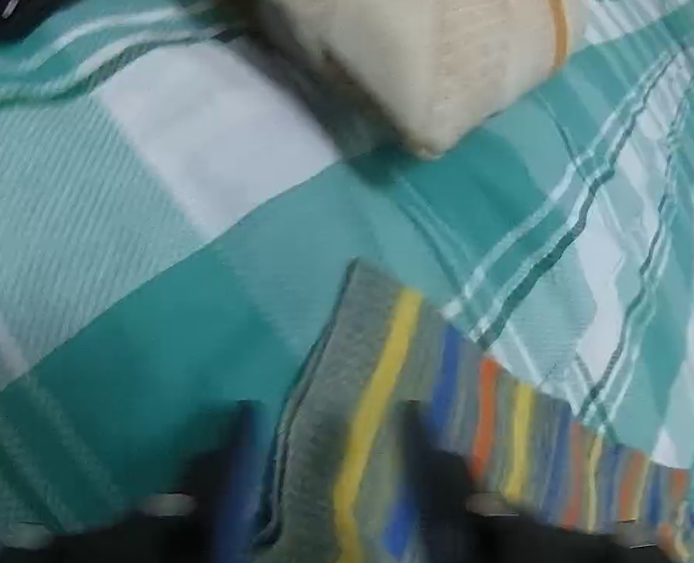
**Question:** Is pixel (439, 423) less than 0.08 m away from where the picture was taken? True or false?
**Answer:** False.

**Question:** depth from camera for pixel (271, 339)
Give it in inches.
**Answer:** It's roughly 5.7 in from the lens.

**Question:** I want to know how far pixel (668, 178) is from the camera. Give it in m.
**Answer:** Estimated at 0.456 m.

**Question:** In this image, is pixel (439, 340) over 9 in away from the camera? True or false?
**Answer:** False.

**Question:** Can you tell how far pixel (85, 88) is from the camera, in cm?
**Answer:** Looks like 13.9 cm.

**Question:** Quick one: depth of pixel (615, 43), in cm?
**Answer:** Roughly 54.1 cm.

